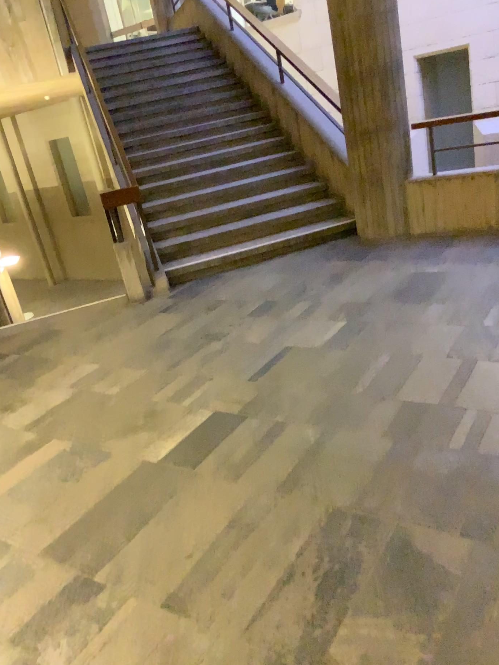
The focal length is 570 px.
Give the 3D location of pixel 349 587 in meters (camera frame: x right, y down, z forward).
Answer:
(0.30, 0.76, 1.71)

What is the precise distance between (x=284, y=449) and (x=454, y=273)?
7.28 ft

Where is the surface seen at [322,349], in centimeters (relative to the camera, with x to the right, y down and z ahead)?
(42, 10, 329)

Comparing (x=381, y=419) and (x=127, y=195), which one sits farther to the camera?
(x=127, y=195)

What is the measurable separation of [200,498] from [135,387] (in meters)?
1.20

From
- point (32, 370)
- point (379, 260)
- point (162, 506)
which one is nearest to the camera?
point (162, 506)

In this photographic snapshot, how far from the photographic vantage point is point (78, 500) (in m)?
2.39

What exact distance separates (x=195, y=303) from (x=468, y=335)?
2.16m

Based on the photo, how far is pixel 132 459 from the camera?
2.60m

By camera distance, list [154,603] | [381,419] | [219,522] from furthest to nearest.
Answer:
[381,419] > [219,522] > [154,603]

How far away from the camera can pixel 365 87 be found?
468 centimetres

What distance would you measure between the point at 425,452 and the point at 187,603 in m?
1.05

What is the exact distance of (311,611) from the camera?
1.66 meters

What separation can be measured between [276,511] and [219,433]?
25.7 inches

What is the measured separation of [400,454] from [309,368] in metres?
0.94

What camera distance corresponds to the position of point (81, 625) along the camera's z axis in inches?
70.3

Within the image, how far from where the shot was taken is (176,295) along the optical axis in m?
4.79

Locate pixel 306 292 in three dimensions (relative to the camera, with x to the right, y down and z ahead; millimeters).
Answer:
(419, -295, 4242)

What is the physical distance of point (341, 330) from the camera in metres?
3.49

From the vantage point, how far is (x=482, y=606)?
1.57m

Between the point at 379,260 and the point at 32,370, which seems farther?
the point at 379,260

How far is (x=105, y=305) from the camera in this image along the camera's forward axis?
16.1ft

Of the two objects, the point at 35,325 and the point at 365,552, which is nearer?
the point at 365,552
